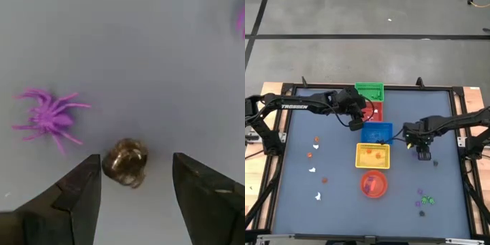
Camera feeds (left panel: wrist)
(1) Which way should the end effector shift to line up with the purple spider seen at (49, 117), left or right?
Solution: left
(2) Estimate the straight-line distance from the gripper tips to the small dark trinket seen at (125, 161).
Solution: approximately 0.9 cm
